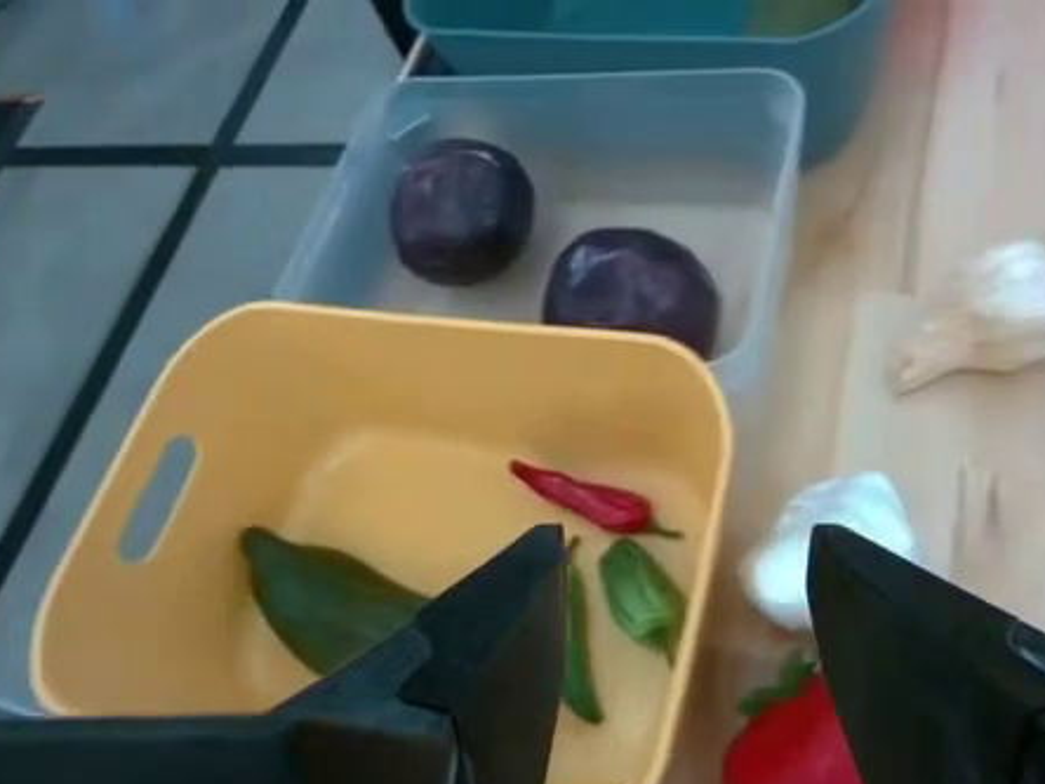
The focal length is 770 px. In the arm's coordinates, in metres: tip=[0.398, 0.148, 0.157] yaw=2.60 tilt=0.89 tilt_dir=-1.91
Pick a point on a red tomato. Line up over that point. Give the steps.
Red tomato: at (799, 766)
Going straight down, the gripper lands at: (759, 701)
Error right in the image ≈ 0.009 m
Error up in the image ≈ -0.017 m
Image right, in the arm's axes = (cos(yaw), sin(yaw)) = (cos(2.60), sin(2.60)) = (-0.857, 0.516)
Image up, in the arm's axes = (-sin(yaw), cos(yaw)) = (-0.516, -0.857)
Move = error right × image right + error up × image up = 0.009 × (-0.857, 0.516) + (-0.017) × (-0.516, -0.857) = (0.001, 0.019) m
Goal = tip + move = (0.398, 0.148) + (0.001, 0.019) = (0.399, 0.167) m
Distance to move = √(0.001² + 0.019²) = 0.019 m
Already lined up (within 0.02 m)? 0.019 < 0.02, so yes
